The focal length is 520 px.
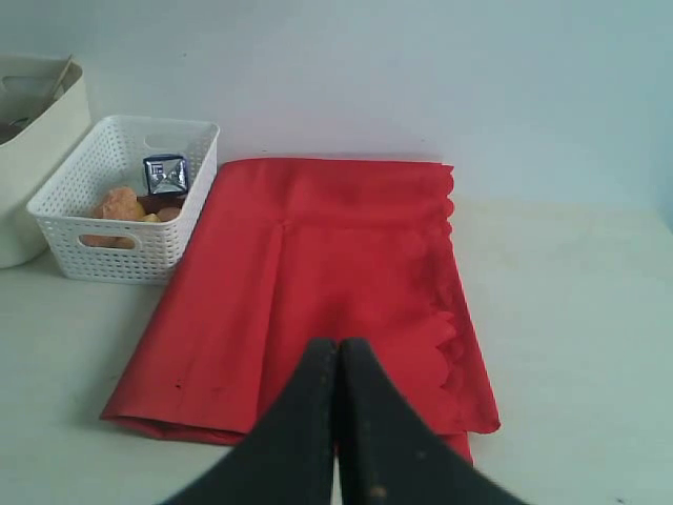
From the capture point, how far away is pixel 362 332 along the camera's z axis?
1.608 ft

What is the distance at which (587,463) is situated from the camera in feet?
1.391

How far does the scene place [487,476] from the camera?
16.13 inches

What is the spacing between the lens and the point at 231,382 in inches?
17.55

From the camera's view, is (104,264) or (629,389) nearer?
(629,389)

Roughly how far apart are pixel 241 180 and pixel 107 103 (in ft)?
0.657

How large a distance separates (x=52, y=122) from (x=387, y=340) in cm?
41.5

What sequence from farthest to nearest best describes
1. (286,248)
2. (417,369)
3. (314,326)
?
1. (286,248)
2. (314,326)
3. (417,369)

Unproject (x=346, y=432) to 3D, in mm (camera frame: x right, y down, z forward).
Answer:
(2, 35, 91)

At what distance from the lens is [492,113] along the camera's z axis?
2.111 feet

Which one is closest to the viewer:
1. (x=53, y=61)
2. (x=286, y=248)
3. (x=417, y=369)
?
(x=417, y=369)

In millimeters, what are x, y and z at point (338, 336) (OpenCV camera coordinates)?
(3, 98, 485)

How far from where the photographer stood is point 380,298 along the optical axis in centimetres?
53.7

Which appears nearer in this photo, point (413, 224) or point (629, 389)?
point (629, 389)

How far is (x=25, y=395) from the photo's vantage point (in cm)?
43.7

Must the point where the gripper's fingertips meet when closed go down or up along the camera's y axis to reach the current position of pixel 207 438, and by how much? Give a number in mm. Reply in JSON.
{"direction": "down", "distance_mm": 130}

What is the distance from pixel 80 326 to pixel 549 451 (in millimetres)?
434

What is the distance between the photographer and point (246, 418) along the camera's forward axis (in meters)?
0.422

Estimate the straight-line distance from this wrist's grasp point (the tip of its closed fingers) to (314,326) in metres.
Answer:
0.384

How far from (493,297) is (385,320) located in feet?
0.453

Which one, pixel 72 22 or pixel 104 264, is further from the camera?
pixel 72 22

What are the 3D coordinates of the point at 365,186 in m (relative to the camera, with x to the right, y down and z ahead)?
(0.039, -0.056, 0.657)

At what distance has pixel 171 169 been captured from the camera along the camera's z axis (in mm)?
588

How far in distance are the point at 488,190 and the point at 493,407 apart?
35.6cm

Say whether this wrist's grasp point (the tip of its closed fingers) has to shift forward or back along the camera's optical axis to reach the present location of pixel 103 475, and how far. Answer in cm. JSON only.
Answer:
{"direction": "forward", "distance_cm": 26.8}

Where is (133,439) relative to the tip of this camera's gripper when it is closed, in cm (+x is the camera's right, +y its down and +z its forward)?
(-16.0, 13.0, 29.2)

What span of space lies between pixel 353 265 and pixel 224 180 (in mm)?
211
